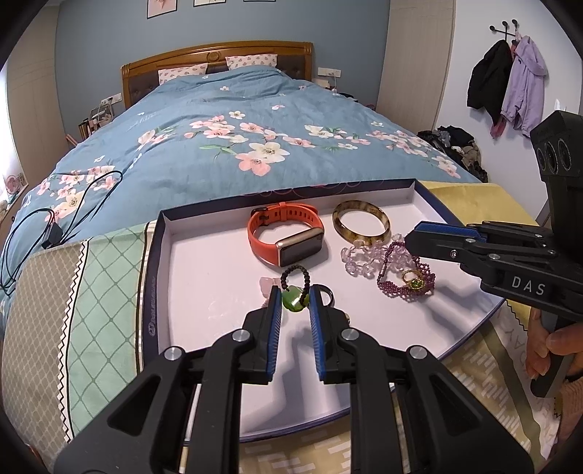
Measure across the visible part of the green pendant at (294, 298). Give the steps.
Actual size ~ 1.4 cm
Opposite edges: (286, 290), (303, 308)
Size in pixels = sqrt((303 - 286)**2 + (308 - 290)**2) = 25 px
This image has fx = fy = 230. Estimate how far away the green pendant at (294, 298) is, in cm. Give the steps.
Depth = focal length * actual size / size in pixels = 230 * 1.4 / 25 = 12.9 cm
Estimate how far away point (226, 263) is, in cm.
18.1
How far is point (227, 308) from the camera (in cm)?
15.2
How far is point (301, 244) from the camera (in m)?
0.17
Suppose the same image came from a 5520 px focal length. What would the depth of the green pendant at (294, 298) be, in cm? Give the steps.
Depth = focal length * actual size / size in pixels = 5520 * 1.4 / 25 = 309.1 cm
